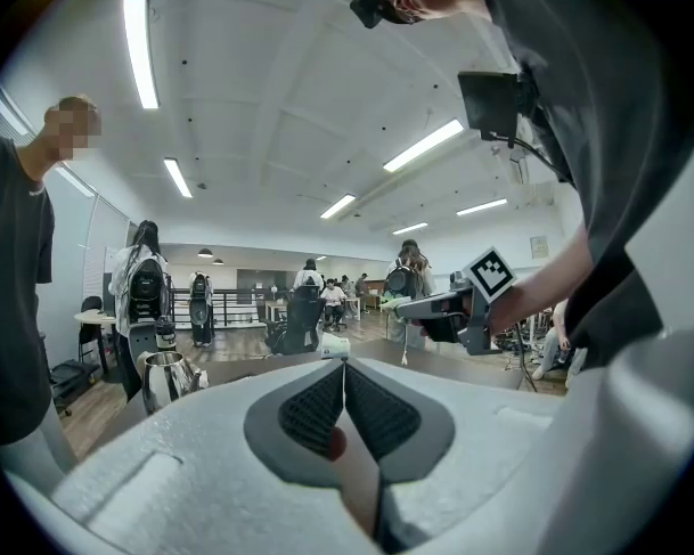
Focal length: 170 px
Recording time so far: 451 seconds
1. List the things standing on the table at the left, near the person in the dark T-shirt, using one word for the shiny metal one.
Kettle
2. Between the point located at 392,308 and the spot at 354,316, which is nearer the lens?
The point located at 392,308.
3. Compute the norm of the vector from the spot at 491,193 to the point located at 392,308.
Roughly 507 cm.
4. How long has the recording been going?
451 seconds
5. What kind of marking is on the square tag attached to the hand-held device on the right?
A black and white blocky pattern
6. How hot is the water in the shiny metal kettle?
The photo can't show how hot any water in the kettle is.
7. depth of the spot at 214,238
Roughly 371 cm.
